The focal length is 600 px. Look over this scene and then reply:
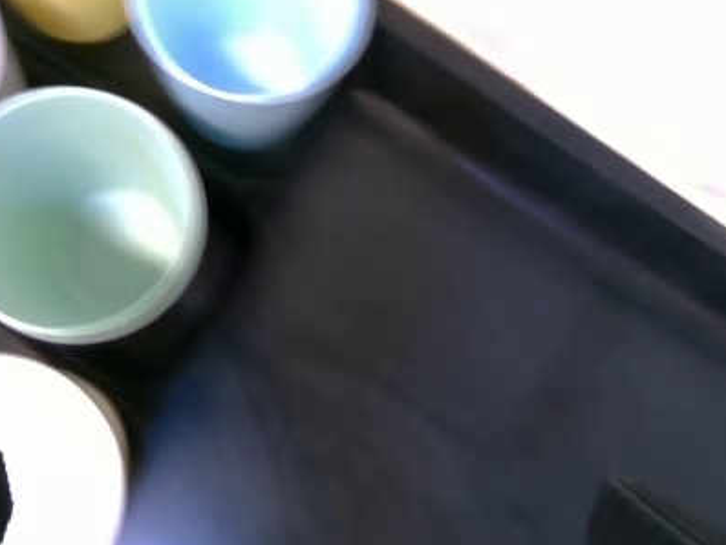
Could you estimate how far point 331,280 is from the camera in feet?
0.89

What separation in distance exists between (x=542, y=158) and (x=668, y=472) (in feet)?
0.54

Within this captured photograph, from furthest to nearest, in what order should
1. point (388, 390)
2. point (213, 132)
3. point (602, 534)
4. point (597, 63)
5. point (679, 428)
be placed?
point (679, 428)
point (388, 390)
point (597, 63)
point (213, 132)
point (602, 534)

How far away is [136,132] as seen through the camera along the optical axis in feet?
0.58

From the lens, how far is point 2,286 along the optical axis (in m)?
0.17

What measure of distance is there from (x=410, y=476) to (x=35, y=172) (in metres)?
0.20

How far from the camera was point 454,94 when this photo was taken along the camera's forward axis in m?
0.26

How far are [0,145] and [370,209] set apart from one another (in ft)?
0.52

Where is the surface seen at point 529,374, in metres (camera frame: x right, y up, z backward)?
(0.077, -0.048, -0.290)

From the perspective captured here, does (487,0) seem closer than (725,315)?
Yes

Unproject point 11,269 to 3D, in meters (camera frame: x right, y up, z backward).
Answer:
(-0.115, 0.001, -0.184)

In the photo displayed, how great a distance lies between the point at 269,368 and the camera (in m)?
0.26

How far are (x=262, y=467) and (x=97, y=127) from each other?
15.7 centimetres

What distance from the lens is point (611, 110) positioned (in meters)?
0.25

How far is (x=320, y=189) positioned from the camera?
27.5cm

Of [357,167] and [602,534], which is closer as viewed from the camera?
[602,534]

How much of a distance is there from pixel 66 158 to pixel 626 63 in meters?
0.21

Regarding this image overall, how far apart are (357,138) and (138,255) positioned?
0.374 ft

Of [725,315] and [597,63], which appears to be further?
[725,315]

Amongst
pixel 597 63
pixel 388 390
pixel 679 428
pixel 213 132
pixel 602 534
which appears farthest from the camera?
pixel 679 428

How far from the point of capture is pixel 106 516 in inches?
6.54

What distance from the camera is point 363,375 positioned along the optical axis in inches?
10.71

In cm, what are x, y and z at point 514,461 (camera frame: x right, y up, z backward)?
(6.9, -8.8, -28.5)
